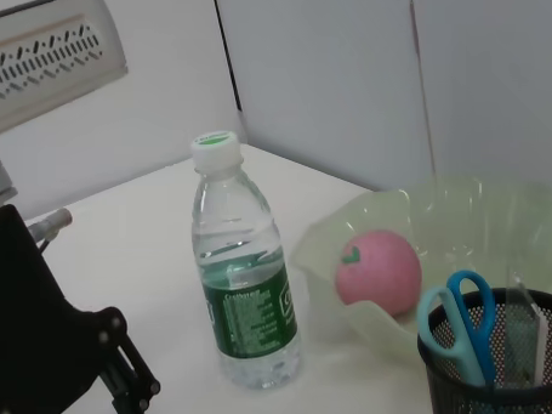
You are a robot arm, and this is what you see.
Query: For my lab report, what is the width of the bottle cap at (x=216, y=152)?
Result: About 3.1 centimetres
